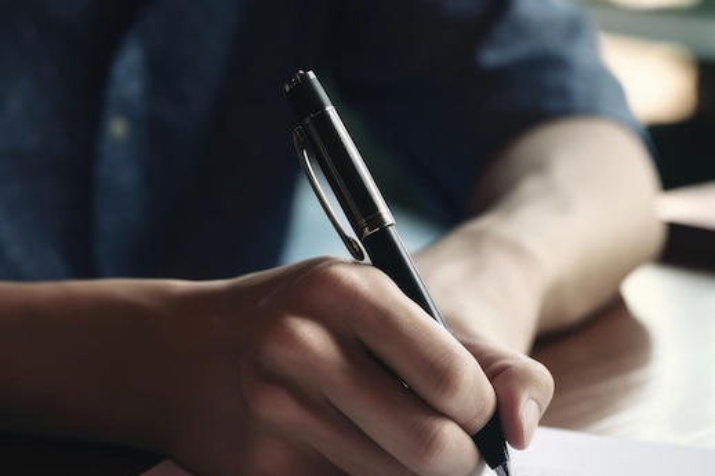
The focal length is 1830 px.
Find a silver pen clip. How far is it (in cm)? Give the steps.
Position in the image: (323, 196)
Edges: (294, 129), (358, 260)
Span in pixels = √((358 - 294)² + (260 - 129)²) = 146 px
Physical span ≈ 4.0 cm
Depth = focal length · physical span / span in pixels = 1830 · 4.0 / 146 = 50.1 cm
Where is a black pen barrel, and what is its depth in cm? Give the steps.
Position in the image: (418, 293)
Edges: (380, 229), (504, 461)
Span in pixels = √((504 - 380)² + (461 - 229)²) = 263 px
Physical span ≈ 7.2 cm
Depth = focal length · physical span / span in pixels = 1830 · 7.2 / 263 = 50.1 cm
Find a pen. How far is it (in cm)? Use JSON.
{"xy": [371, 224], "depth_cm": 50.0}
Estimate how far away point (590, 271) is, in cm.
64.7
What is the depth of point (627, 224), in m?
0.68
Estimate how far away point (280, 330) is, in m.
0.48
